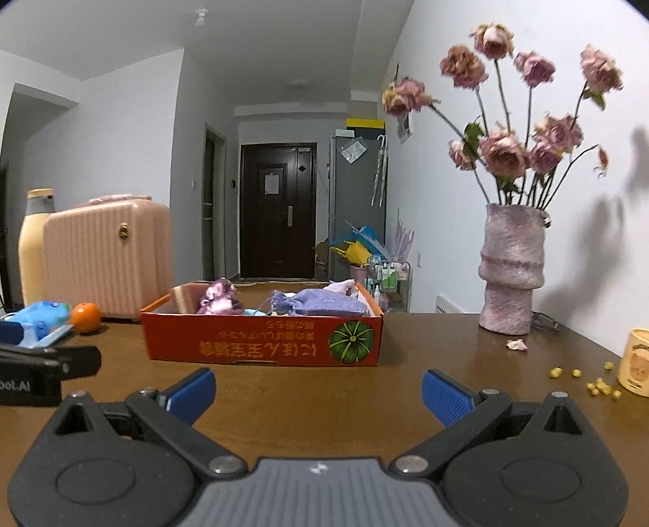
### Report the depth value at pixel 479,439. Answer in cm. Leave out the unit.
6.2

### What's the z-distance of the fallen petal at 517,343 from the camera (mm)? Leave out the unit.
448

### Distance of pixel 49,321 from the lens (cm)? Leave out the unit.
38.7

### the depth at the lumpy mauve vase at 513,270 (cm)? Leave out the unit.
49.8

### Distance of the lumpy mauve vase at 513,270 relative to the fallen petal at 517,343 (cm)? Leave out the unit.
13.2

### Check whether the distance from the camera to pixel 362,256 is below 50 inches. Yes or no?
no

